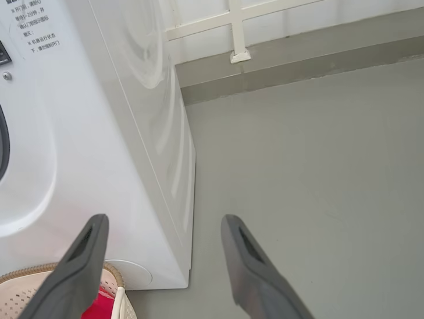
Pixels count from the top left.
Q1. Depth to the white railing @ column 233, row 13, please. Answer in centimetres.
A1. 104.3

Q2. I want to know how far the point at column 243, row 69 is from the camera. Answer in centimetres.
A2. 109.2

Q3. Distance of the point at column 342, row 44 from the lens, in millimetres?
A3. 1092

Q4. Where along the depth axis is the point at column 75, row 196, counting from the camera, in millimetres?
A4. 358

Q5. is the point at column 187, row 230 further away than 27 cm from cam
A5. Yes.

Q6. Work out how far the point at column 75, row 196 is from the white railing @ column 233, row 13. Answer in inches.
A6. 36.1

